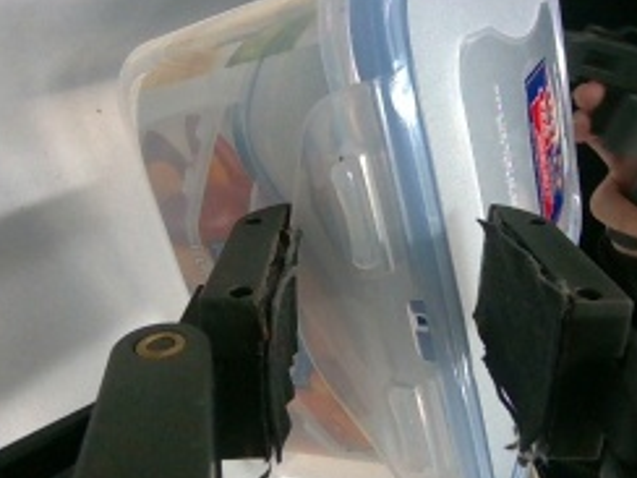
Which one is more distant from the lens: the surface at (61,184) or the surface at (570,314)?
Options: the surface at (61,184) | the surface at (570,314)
the surface at (61,184)
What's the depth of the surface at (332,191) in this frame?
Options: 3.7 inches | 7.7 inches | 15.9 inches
3.7 inches
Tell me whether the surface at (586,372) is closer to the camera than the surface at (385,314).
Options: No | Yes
Yes
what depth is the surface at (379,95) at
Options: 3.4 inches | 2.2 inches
3.4 inches
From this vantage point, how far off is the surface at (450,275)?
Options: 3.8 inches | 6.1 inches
3.8 inches
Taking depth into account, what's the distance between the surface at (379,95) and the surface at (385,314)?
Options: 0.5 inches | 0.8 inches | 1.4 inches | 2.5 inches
1.4 inches
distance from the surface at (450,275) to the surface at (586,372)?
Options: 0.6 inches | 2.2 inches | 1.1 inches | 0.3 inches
1.1 inches
